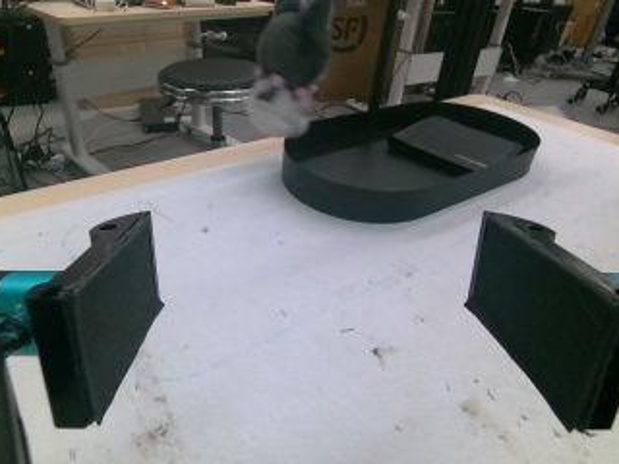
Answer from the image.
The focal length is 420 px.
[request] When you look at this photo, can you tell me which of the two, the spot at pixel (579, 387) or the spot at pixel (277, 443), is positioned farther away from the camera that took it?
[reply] The spot at pixel (277, 443)
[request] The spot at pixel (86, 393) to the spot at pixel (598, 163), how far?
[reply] 22.1 inches
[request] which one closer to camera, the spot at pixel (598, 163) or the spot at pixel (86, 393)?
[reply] The spot at pixel (86, 393)
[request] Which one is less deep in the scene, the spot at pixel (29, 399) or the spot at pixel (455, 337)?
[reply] The spot at pixel (29, 399)
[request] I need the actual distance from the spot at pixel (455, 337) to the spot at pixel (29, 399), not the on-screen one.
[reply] 8.8 inches
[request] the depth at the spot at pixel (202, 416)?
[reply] 7.5 inches
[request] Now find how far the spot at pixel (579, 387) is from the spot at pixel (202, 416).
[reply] 6.3 inches
